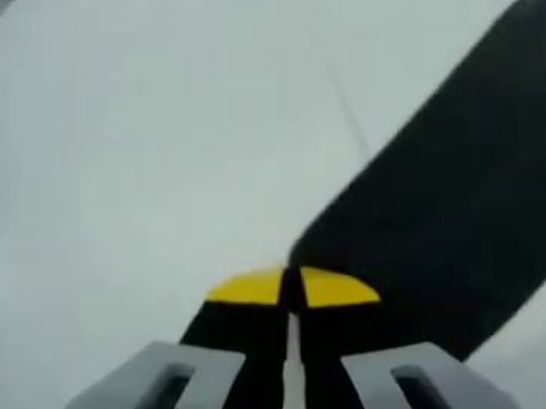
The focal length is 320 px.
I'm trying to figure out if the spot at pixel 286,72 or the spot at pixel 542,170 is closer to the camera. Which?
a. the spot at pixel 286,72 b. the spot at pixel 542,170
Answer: b. the spot at pixel 542,170
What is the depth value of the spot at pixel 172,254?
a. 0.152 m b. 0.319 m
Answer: a. 0.152 m
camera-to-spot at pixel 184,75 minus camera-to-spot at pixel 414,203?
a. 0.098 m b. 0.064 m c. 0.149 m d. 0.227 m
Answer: b. 0.064 m
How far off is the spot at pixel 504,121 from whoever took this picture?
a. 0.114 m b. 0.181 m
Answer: a. 0.114 m
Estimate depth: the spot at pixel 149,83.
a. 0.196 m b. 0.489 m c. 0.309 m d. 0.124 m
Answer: a. 0.196 m
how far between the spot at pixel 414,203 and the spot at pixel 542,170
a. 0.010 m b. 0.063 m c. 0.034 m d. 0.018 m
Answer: b. 0.063 m
